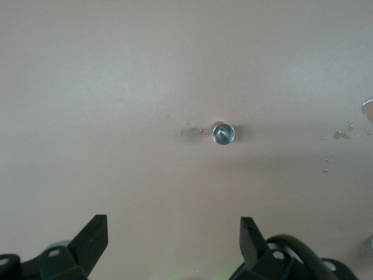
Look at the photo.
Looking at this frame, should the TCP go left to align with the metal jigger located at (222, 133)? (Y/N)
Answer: N
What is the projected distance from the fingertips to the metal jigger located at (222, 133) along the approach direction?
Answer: 34.8 cm.
